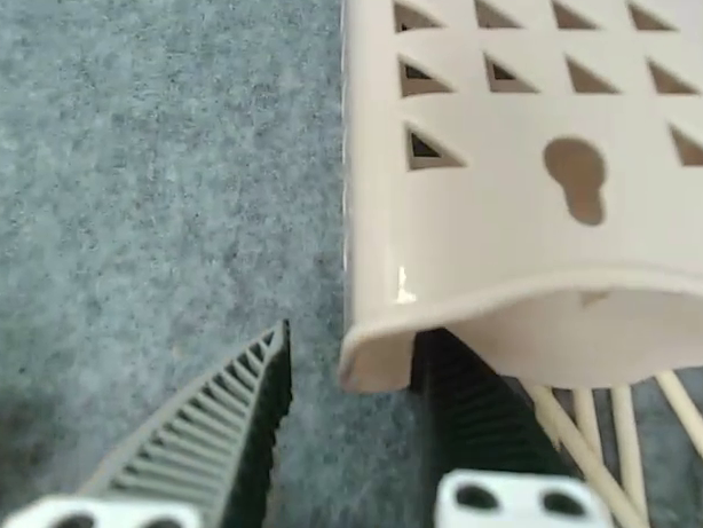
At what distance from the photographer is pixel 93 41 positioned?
0.190 metres

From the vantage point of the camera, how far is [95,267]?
0.163 metres

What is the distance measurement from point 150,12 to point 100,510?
7.24 inches

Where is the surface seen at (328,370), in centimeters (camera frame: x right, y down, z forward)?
(-0.7, 3.2, 15.6)

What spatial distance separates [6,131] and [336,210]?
116mm

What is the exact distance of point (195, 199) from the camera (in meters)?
0.172

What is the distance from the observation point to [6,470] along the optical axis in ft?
0.469

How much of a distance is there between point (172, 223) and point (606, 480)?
0.493 feet

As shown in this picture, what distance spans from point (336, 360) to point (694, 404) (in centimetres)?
11.0

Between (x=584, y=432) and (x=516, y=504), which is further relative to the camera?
(x=584, y=432)

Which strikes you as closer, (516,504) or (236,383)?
(516,504)

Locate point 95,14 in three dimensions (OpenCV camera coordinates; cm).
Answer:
(-9.6, -9.3, 19.4)

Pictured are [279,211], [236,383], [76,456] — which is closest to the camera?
[236,383]

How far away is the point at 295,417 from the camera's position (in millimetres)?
151

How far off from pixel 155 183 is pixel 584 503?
0.152 m

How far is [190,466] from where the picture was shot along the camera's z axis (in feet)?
0.272

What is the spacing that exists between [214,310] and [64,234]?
0.055m

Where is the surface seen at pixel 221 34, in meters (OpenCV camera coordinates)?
(-0.048, -0.085, 0.193)

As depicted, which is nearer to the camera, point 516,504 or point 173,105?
point 516,504

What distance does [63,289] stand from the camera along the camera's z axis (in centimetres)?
16.0

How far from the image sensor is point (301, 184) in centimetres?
17.5

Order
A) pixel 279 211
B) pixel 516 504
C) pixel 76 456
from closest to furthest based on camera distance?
pixel 516 504, pixel 76 456, pixel 279 211

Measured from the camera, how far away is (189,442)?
8.8 cm
